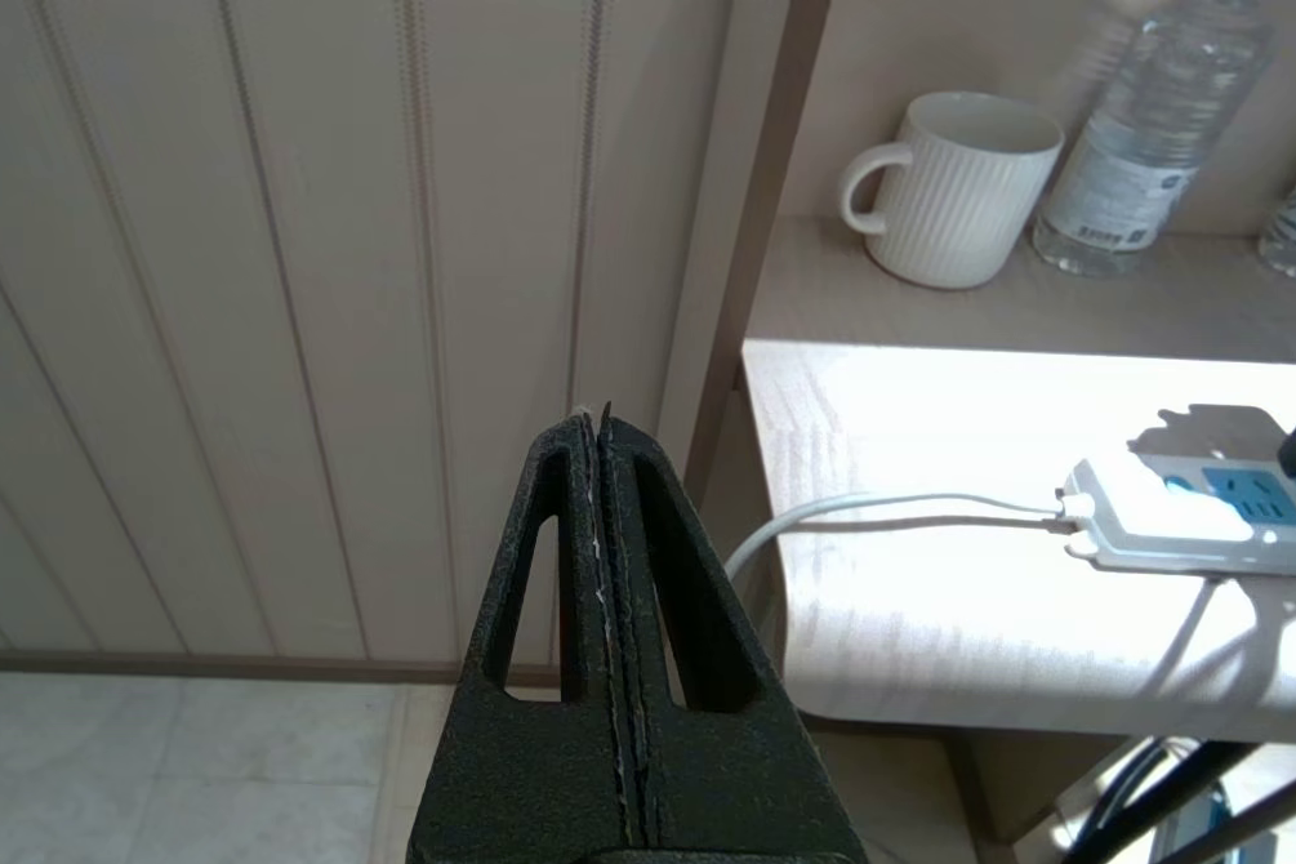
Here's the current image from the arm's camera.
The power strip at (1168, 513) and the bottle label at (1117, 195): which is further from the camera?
the bottle label
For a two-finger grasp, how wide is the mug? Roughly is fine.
0.11 m
